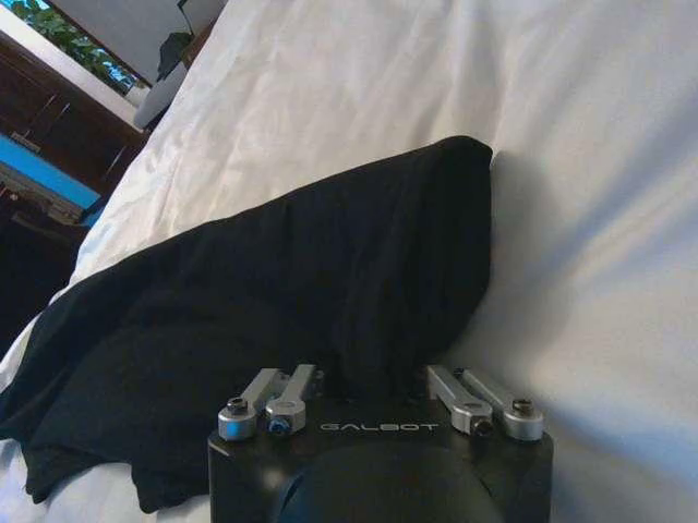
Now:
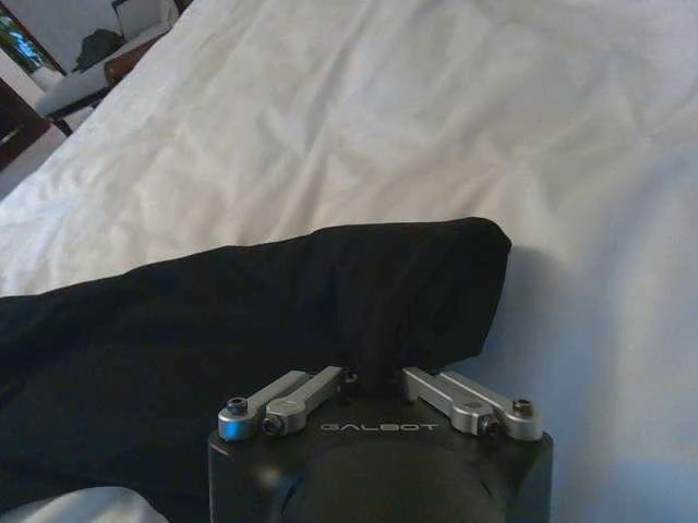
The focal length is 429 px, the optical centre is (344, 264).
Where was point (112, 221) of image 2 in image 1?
[222, 166]
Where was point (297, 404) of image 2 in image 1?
moved
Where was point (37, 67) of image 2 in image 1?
[128, 88]
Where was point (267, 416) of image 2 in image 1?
moved
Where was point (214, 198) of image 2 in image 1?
[337, 99]
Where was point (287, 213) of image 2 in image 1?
[452, 72]
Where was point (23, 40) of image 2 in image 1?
[113, 67]
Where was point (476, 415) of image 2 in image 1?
moved
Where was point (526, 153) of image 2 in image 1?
out of view
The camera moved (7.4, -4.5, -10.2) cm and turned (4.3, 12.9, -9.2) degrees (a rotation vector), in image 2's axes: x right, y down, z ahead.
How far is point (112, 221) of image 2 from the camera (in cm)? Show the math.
Match in image 1: (222, 166)
Lens distortion: small
Corrected for the turn = (222, 166) rotated by (-4.3, -12.9, 9.2) degrees = (129, 164)
Shift in y = 164 − 221 = -57 px
Pixels from centre = 164 − 264 = -100 px
Depth = (focal length × move down − pixels from centre × move ahead) / shift = (429 × (-4.5) − (-100) × (-10.2)) / (-57) = (-1930.5 − 1020) / (-57) = -2950.5 / (-57) = 51.8 cm
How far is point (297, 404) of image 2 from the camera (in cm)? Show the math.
Match in image 1: it moved, so can't triangulate
Estimated depth ≈ 13.6 cm
